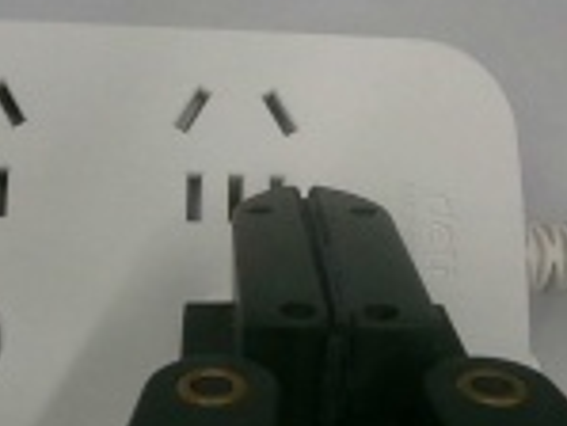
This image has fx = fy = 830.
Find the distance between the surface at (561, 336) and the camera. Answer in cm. 16.2 centimetres
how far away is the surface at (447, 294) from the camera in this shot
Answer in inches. 5.1 inches
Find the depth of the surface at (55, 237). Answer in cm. 12.4 centimetres
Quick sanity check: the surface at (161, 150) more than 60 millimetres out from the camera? yes
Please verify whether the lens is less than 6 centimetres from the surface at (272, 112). no
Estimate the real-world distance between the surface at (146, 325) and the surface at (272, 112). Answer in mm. 40 millimetres
